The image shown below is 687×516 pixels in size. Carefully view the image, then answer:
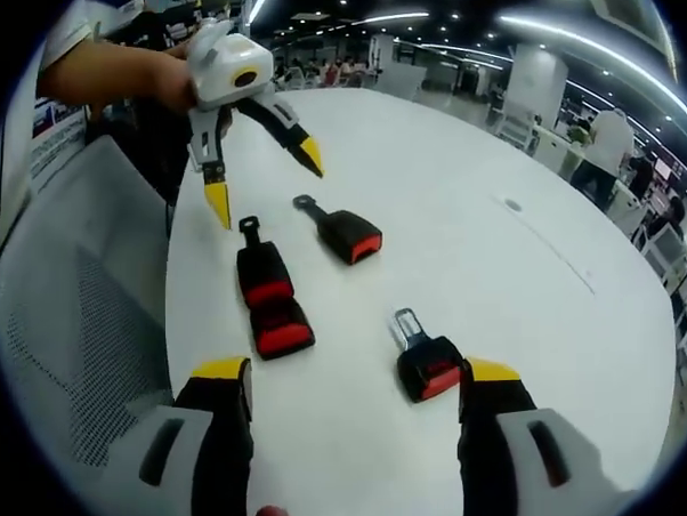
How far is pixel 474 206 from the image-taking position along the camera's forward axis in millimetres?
414

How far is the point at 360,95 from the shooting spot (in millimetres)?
1165

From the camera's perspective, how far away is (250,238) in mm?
298

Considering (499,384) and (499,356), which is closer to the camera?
(499,384)

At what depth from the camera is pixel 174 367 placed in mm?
176

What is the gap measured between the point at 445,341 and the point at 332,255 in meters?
0.168

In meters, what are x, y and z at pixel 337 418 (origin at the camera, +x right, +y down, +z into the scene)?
(-0.006, 0.131, 0.166)

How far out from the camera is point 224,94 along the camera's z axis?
15.3 centimetres

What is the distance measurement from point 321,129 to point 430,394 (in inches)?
26.68

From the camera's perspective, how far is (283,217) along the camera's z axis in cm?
34.4

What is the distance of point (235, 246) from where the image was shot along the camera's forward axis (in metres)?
0.298

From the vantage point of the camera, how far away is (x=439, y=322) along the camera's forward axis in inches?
9.41

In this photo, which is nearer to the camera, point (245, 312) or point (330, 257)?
point (245, 312)

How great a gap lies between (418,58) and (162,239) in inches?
196.60

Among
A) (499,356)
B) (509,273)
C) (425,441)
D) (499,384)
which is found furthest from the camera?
(509,273)

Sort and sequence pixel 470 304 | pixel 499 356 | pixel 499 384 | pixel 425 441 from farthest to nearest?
pixel 470 304 > pixel 499 356 > pixel 425 441 > pixel 499 384

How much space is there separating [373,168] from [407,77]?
1311 mm

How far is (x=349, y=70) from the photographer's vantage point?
3.145 m

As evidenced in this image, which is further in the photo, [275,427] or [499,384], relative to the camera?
[275,427]

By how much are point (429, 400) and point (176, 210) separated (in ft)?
1.495

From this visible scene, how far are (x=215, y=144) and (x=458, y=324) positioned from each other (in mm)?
318

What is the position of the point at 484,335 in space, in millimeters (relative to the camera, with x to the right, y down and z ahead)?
(157, 86, 227)

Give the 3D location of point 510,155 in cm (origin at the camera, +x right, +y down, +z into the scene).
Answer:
(62.9, -38.9, 69.3)
